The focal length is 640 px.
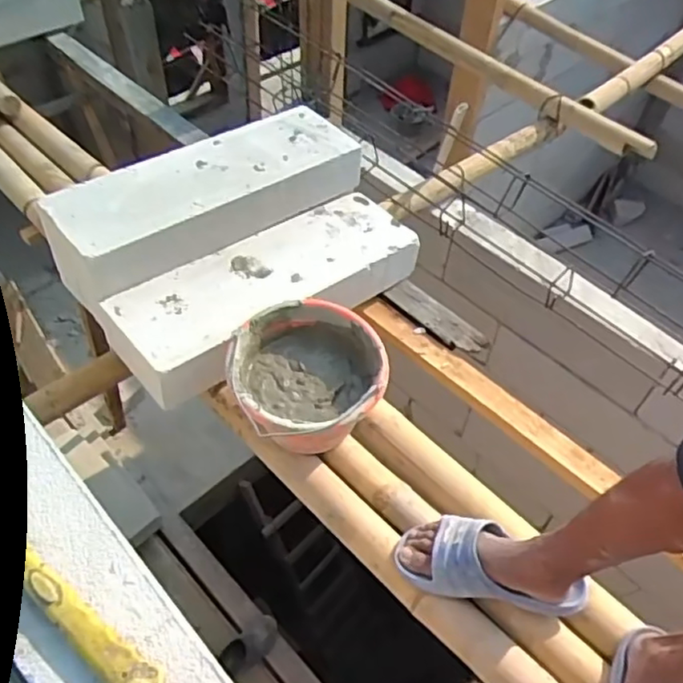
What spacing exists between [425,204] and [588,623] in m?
0.973

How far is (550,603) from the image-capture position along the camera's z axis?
0.885m

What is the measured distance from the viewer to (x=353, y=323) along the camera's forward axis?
1.027m

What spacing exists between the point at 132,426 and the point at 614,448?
2.012 metres

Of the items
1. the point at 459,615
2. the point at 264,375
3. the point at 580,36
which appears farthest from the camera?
the point at 580,36

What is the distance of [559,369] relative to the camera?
5.276 feet

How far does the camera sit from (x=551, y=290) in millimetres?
1325

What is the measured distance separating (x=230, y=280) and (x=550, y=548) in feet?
2.195

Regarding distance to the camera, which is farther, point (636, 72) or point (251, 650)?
point (251, 650)

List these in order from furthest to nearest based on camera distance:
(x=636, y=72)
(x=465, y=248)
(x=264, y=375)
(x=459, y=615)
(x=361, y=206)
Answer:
(x=636, y=72) > (x=465, y=248) > (x=361, y=206) > (x=264, y=375) > (x=459, y=615)

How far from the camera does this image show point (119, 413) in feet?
9.229

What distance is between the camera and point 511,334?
1640 mm

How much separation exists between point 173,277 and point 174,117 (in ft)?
2.261

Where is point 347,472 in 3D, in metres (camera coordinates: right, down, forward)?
(0.010, 0.213, 1.038)

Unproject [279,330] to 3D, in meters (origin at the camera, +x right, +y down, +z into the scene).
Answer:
(-0.102, -0.018, 1.045)

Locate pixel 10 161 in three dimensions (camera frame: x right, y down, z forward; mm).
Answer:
(-773, -419, 1490)

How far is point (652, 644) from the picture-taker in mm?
817

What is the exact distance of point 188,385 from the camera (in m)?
1.021

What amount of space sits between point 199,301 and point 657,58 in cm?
157.0

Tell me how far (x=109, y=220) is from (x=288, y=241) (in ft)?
1.033

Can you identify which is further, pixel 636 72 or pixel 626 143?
pixel 636 72

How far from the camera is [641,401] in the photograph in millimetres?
1420

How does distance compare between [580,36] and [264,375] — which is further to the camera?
[580,36]
